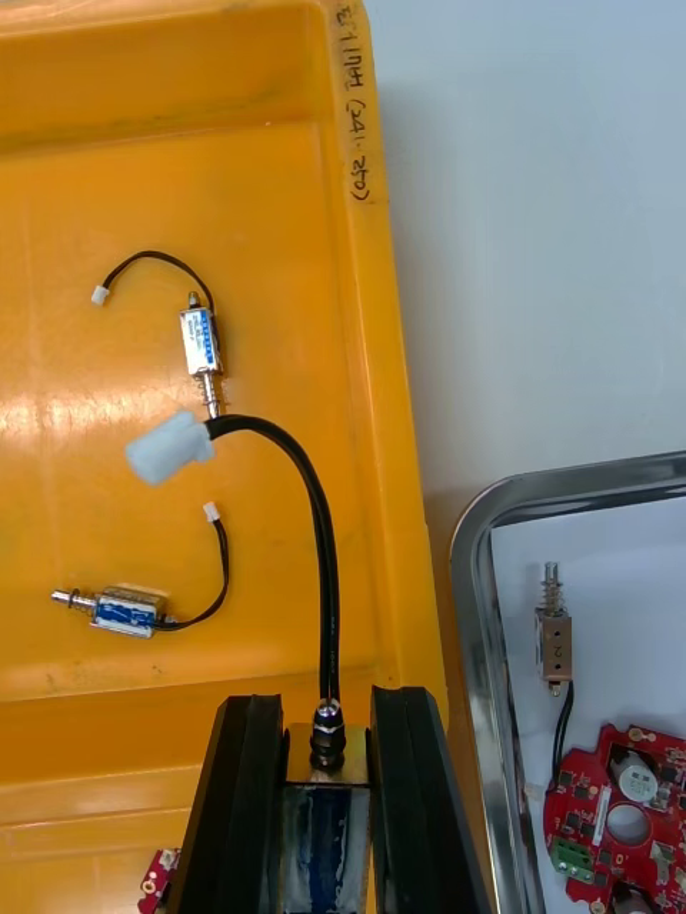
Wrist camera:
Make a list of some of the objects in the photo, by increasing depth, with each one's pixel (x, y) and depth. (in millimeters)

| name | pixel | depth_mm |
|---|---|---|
| metal tray | [590, 487] | 241 |
| red circuit board | [162, 869] | 260 |
| red circuit board | [576, 810] | 264 |
| yellow plastic tray | [240, 142] | 274 |

